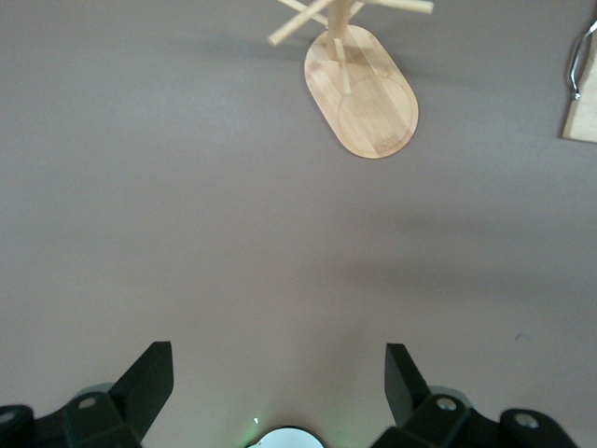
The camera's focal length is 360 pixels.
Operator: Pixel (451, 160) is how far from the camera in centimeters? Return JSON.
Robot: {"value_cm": 60.0}
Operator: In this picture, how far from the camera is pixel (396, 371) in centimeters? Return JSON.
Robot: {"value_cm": 13.0}
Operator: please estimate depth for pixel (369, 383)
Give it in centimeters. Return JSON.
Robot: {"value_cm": 68.7}
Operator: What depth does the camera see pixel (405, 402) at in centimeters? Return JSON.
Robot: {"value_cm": 12.1}
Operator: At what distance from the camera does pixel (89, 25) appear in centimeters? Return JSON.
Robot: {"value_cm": 58.7}
